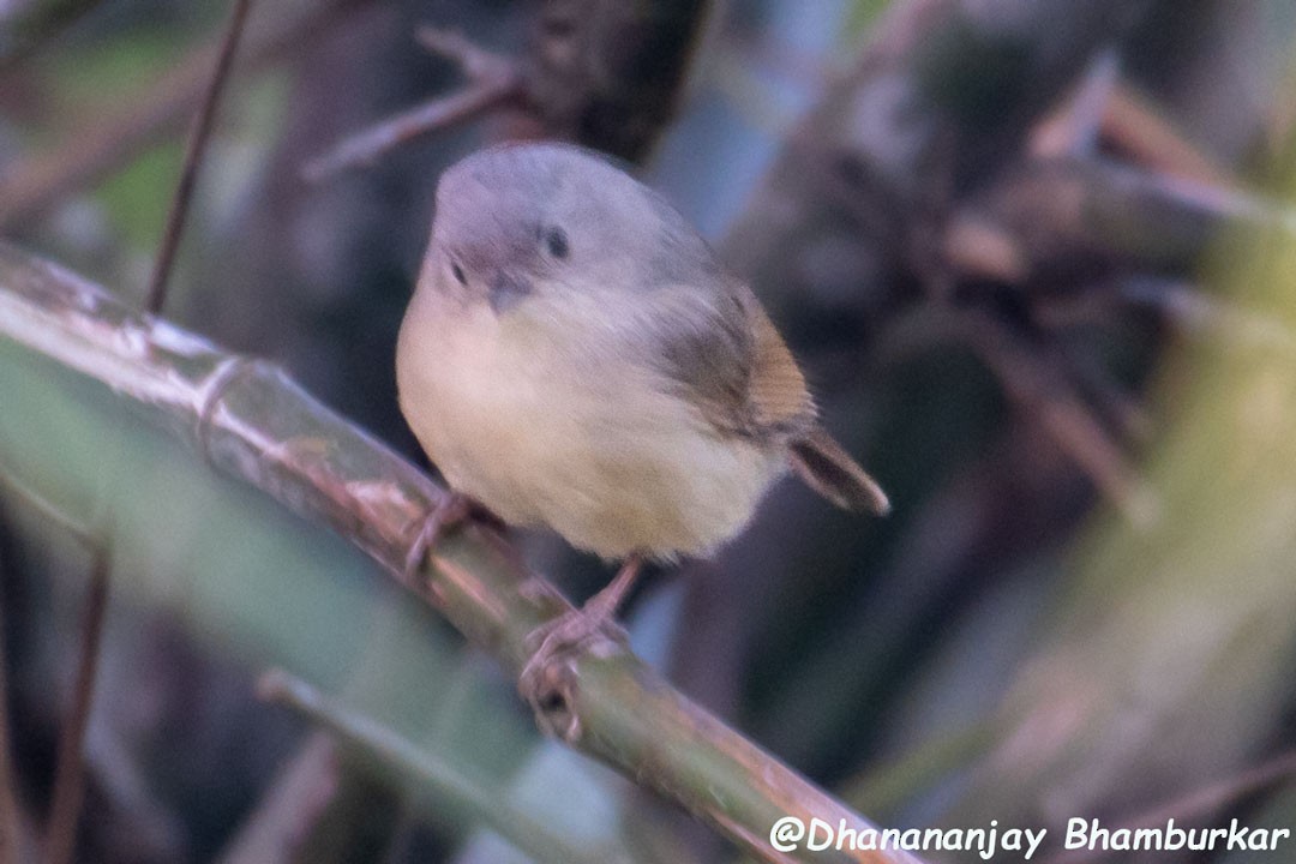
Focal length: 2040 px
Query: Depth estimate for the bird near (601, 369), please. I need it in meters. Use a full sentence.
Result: The range from the camera to the bird near (601, 369) is 0.271 meters.
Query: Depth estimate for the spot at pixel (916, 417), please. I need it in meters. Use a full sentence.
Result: The range from the camera to the spot at pixel (916, 417) is 0.374 meters.
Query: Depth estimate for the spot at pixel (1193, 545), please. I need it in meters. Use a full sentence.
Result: The range from the camera to the spot at pixel (1193, 545) is 0.304 meters.
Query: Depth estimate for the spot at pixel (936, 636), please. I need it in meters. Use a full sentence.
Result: The range from the camera to the spot at pixel (936, 636) is 0.362 meters.
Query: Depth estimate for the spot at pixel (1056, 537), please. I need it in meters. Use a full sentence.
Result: The range from the camera to the spot at pixel (1056, 537) is 0.373 meters.
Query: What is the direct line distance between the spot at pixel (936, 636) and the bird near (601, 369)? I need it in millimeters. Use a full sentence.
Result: Between the spot at pixel (936, 636) and the bird near (601, 369), the distance is 117 millimeters.
